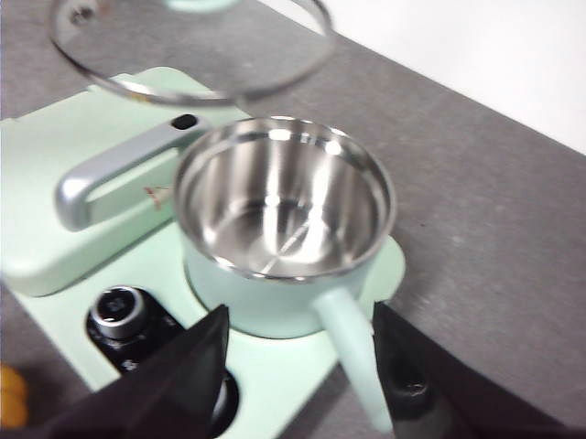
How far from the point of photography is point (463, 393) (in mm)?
74

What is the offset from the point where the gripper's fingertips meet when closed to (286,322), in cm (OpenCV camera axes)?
(-1.1, 4.3, 16.4)

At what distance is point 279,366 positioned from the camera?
298 mm

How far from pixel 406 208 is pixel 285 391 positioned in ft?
0.923

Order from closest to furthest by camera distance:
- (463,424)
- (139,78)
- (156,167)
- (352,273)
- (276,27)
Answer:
(463,424) → (352,273) → (156,167) → (139,78) → (276,27)

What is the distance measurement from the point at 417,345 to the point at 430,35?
2.215 ft

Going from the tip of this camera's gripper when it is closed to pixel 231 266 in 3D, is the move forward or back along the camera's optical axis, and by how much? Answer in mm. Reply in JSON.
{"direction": "forward", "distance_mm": 128}

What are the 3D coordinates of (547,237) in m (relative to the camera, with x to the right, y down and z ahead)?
(0.291, 0.023, 0.490)

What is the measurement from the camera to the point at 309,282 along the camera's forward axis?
25.0 cm

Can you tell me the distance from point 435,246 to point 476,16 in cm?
36.8

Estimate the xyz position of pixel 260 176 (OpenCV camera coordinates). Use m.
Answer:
(-0.034, -0.036, 0.354)

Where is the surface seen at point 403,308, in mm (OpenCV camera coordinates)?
(101, 89, 406)

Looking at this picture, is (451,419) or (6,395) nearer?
(451,419)

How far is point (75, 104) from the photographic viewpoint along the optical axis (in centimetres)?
40.6

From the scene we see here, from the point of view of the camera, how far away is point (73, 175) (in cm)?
29.5

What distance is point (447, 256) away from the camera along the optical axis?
45.5cm

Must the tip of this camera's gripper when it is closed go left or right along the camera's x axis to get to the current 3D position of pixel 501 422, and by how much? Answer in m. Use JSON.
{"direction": "right", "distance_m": 0.031}

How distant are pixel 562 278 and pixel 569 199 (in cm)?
14.0

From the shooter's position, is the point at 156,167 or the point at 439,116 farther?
the point at 439,116

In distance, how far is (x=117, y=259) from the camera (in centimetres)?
33.7

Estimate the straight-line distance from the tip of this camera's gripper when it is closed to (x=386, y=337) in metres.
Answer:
0.028

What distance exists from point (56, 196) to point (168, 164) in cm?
9.1

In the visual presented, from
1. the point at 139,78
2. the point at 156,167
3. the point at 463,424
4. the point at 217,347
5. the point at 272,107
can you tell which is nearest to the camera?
the point at 463,424

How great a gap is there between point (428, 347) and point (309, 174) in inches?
10.61

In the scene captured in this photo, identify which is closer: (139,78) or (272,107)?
(139,78)

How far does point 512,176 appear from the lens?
1.825 feet

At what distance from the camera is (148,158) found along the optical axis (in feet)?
1.065
